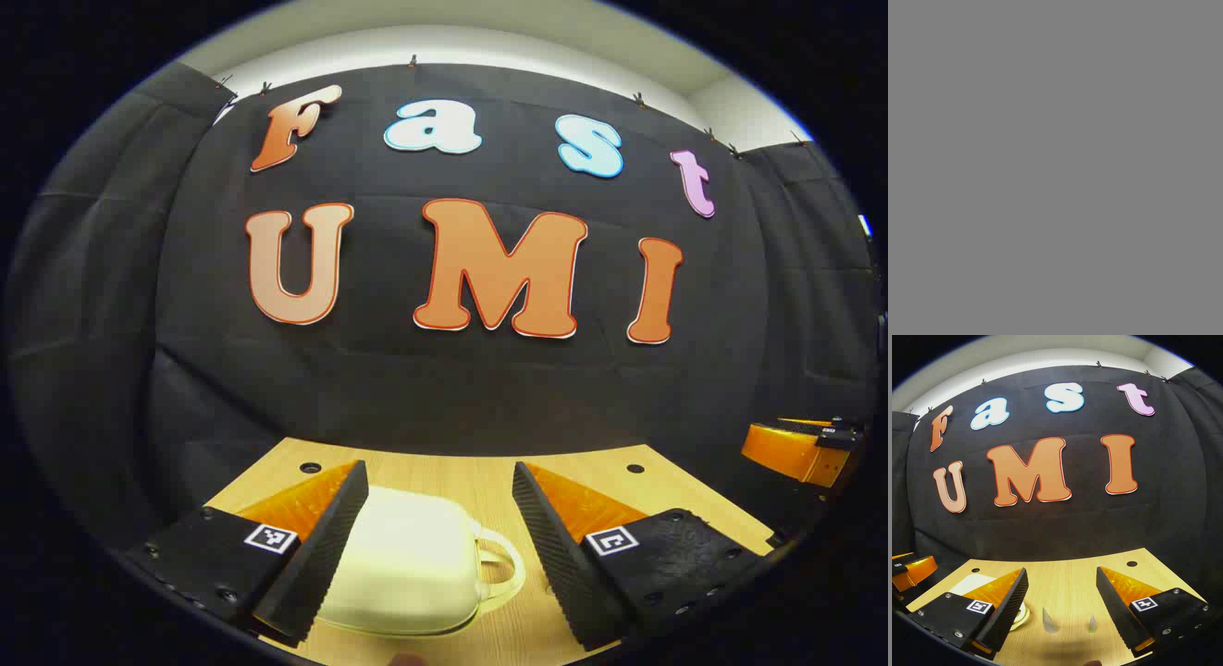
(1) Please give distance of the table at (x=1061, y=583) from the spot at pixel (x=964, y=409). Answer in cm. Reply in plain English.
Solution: Looks like 110.5 centimetres.
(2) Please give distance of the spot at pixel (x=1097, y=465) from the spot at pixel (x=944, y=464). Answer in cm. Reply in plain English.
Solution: Looks like 79.3 centimetres.
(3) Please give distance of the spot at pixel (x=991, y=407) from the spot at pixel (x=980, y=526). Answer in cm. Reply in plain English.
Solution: Looks like 70.4 centimetres.
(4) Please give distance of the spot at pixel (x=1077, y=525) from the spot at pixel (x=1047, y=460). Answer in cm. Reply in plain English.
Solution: Looks like 35.5 centimetres.
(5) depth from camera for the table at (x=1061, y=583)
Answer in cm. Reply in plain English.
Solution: It's 52.9 centimetres away.
